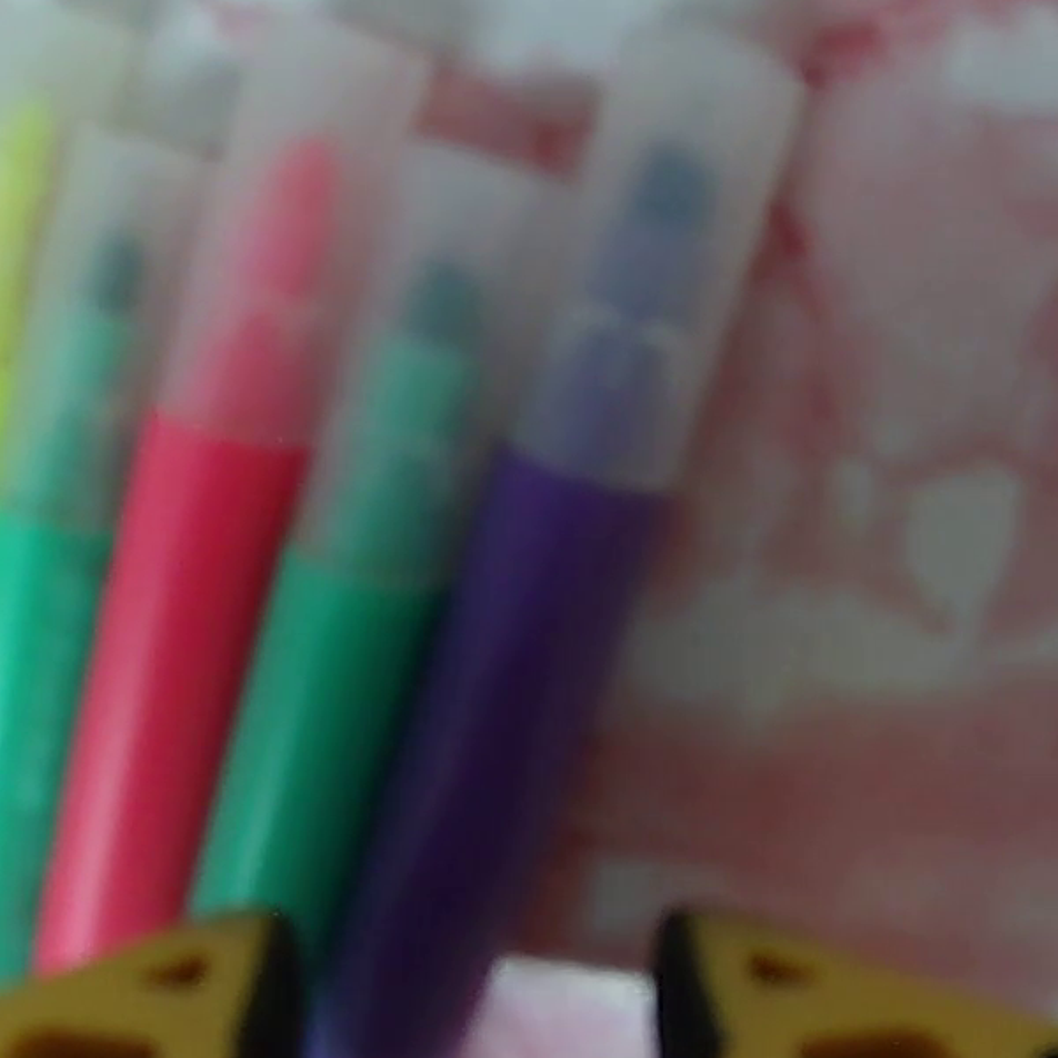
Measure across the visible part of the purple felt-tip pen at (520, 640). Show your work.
Actual size ~ 1.4 cm
Edges: (445, 616), (611, 670)
Apparent size = sqrt((611 - 445)**2 + (670 - 616)**2) = 175 px
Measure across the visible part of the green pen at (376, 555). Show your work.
Actual size ~ 1.3 cm
Edges: (296, 530), (448, 578)
Apparent size = sqrt((448 - 296)**2 + (578 - 530)**2) = 159 px
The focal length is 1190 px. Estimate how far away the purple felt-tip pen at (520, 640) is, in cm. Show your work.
Distance from the camera = focal length * actual size / apparent size = 1190 * 1.4 / 175 = 9.5 cm
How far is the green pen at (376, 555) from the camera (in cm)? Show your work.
Distance from the camera = focal length * actual size / apparent size = 1190 * 1.3 / 159 = 9.7 cm
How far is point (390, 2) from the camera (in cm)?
10.5
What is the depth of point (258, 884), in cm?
9.9
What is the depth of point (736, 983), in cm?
7.3
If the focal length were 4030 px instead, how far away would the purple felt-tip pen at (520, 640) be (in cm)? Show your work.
Distance from the camera = focal length * actual size / apparent size = 4030 * 1.4 / 175 = 32.2 cm
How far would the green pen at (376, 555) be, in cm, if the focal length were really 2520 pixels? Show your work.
Distance from the camera = focal length * actual size / apparent size = 2520 * 1.3 / 159 = 20.6 cm
